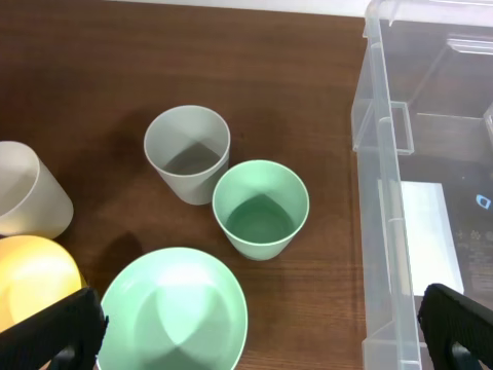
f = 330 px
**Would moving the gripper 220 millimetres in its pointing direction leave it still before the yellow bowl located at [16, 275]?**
no

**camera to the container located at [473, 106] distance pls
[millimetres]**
406 millimetres

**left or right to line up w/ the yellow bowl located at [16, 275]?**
left

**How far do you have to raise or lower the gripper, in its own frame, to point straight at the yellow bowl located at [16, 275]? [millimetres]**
down by 142 millimetres

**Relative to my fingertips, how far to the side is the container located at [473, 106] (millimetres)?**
right by 256 millimetres

